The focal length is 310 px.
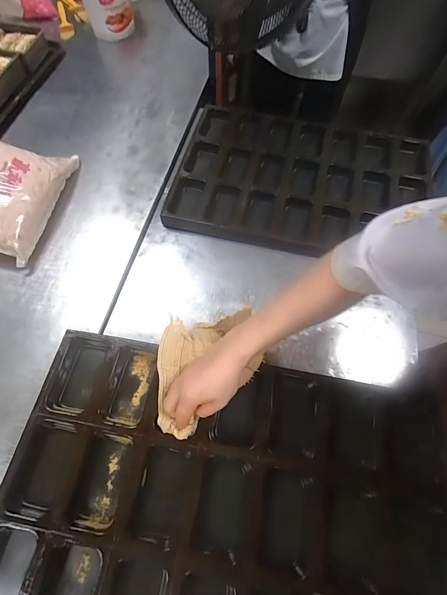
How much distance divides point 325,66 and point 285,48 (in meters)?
0.20

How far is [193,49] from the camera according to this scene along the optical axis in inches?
44.27

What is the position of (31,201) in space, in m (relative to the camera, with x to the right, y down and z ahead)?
(-0.403, -0.202, 0.655)

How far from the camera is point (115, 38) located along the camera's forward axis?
3.436 feet

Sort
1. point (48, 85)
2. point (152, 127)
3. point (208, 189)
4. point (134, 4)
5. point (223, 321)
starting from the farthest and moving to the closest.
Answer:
point (134, 4) → point (48, 85) → point (152, 127) → point (208, 189) → point (223, 321)

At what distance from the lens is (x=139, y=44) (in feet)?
3.83

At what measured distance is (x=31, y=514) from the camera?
0.41m

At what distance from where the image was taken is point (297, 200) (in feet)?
2.39

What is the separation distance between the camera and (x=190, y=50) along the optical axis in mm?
1139

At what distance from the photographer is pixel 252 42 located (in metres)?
0.84

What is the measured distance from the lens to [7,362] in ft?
1.87

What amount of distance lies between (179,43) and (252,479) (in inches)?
55.65

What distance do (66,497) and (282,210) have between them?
0.67 m

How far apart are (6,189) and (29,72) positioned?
500 mm

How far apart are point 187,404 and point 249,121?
0.77 metres

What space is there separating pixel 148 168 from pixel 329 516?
773mm

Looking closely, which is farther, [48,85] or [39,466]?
[48,85]

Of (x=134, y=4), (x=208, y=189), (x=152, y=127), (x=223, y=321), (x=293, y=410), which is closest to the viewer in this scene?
(x=293, y=410)

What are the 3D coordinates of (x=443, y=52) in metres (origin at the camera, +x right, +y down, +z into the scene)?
(0.900, -1.002, 1.276)

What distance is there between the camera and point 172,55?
120.8cm

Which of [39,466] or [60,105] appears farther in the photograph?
[60,105]

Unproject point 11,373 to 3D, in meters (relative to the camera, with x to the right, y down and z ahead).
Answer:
(-0.383, 0.137, 0.563)

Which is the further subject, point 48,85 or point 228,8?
point 48,85
